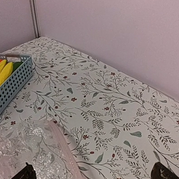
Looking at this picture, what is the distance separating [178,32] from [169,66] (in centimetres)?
11.8

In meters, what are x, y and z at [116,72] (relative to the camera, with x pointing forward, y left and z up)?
(0.590, -0.103, 0.065)

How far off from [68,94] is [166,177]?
448 mm

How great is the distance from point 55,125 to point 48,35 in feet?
2.212

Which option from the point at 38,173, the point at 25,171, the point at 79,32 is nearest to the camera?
the point at 25,171

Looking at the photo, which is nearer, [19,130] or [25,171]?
[25,171]

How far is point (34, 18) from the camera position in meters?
0.893

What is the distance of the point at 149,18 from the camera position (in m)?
0.421

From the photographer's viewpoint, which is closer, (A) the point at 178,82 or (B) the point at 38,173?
(B) the point at 38,173

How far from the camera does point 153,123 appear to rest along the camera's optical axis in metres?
0.398

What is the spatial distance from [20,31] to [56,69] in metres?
0.505

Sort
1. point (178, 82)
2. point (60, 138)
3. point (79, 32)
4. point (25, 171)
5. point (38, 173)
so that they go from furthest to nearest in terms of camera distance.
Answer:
point (79, 32) > point (178, 82) > point (60, 138) > point (38, 173) > point (25, 171)

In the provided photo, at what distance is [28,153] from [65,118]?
142 millimetres

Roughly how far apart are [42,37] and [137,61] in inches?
26.12

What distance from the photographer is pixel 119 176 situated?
0.291m

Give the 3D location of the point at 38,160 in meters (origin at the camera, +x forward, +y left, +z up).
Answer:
(0.322, 0.120, -0.167)

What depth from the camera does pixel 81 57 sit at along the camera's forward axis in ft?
2.268

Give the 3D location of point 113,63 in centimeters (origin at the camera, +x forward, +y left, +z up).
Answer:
(62.9, -9.9, 10.9)

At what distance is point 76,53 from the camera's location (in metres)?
0.721

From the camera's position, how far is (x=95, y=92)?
0.505 m

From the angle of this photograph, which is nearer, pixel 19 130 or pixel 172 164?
pixel 172 164

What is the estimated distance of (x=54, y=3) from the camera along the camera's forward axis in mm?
711

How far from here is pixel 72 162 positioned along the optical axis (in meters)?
0.317
